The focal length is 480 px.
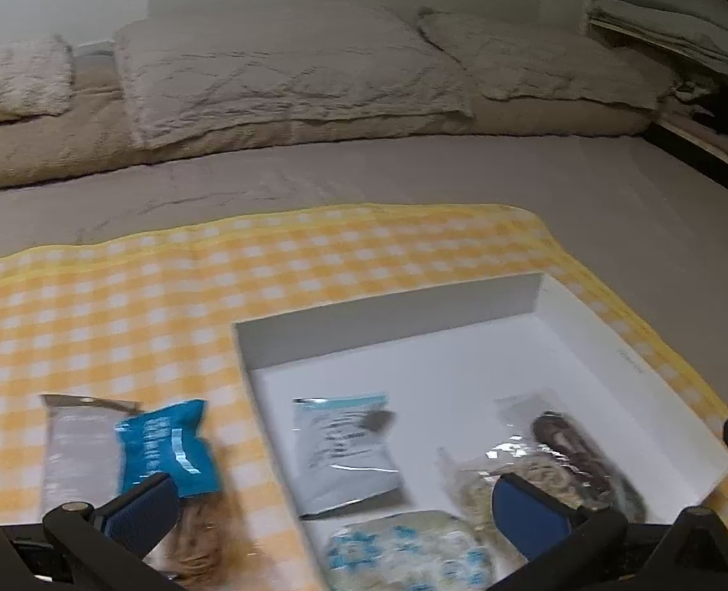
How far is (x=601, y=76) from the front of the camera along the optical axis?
1.12 metres

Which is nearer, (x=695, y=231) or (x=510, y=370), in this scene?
(x=510, y=370)

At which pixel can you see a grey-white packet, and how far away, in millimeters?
[347, 456], 284 millimeters

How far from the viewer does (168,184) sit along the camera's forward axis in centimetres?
67.2

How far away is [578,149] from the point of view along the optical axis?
40.95 inches

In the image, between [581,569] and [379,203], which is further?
[379,203]

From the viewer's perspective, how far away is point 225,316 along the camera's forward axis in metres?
0.43

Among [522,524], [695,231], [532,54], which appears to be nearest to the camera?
[522,524]

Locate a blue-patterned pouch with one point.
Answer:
(403, 558)

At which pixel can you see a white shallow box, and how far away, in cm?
(619, 385), 38.4 cm

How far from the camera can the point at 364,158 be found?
805mm

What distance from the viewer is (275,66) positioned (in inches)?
32.51

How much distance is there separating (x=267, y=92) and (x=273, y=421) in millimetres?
674

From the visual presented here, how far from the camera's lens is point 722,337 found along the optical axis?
49.9cm

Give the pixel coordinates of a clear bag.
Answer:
(71, 448)

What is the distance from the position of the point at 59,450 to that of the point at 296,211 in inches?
16.45

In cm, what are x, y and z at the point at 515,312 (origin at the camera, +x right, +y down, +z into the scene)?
(15.4, 1.4, 46.8)

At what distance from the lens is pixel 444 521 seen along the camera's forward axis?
0.23 metres

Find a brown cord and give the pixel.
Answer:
(580,456)

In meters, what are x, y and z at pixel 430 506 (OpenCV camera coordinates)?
(0.044, 0.135, 0.283)

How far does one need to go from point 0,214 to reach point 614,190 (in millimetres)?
1088

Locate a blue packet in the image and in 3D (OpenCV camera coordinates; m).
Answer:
(166,448), at (-0.118, 0.090, 0.256)

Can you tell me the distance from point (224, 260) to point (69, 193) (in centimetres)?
36.0
